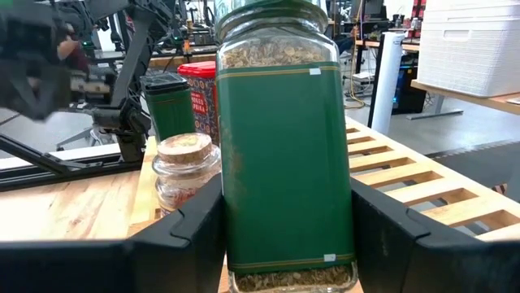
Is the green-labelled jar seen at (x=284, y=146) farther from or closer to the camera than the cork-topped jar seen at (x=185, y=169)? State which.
Closer.
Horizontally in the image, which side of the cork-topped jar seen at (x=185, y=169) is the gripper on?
Right.
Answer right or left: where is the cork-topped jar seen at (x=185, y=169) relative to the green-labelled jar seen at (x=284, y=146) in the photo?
Left.
